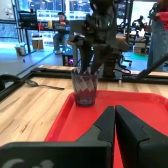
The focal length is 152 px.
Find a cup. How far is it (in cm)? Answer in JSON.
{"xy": [85, 86], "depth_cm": 46.4}
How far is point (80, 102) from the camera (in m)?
0.495
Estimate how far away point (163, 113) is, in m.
0.489
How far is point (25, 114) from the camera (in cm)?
44.8
